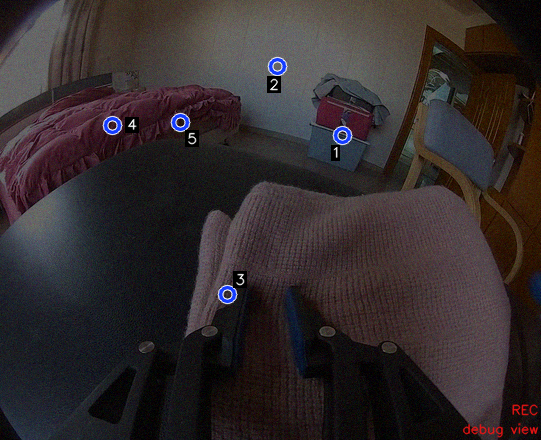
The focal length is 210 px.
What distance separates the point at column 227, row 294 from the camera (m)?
0.106

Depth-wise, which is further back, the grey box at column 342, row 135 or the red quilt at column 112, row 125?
grey box

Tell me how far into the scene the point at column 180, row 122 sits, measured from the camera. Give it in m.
0.824

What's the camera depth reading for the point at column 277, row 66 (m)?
1.607

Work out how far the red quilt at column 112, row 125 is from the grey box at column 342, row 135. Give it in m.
1.665

